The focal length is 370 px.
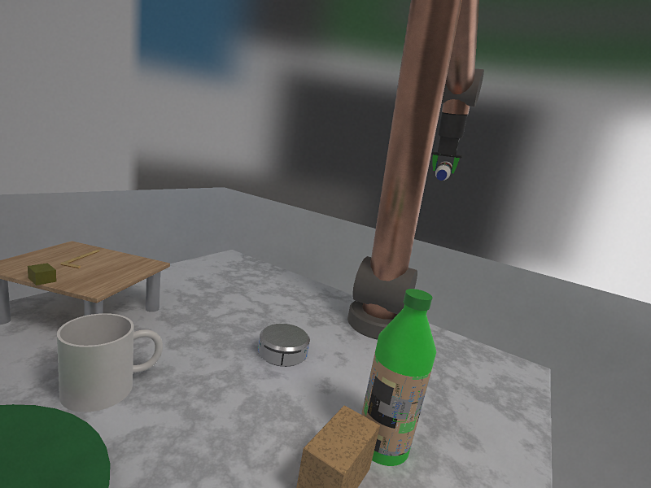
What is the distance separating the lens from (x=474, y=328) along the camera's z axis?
99.80 inches

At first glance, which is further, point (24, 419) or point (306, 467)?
point (24, 419)

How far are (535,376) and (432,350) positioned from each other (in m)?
0.41

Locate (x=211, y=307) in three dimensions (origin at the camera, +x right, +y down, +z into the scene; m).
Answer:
(-0.229, 0.129, 0.745)

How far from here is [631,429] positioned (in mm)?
1730

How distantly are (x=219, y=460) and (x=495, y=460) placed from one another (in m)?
0.34

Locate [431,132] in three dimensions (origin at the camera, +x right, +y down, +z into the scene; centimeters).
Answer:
(17.5, -18.3, 60.8)

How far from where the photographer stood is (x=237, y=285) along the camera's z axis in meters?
0.87

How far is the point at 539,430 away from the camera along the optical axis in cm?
54.3

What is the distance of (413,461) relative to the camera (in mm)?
452

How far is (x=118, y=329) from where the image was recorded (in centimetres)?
50.1

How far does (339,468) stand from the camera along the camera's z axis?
349mm

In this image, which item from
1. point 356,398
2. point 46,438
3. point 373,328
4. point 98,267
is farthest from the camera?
point 373,328

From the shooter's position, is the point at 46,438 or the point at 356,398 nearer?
the point at 46,438

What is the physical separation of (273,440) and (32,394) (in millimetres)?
304

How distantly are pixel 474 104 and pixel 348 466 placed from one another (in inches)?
38.73

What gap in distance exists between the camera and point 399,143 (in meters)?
0.62
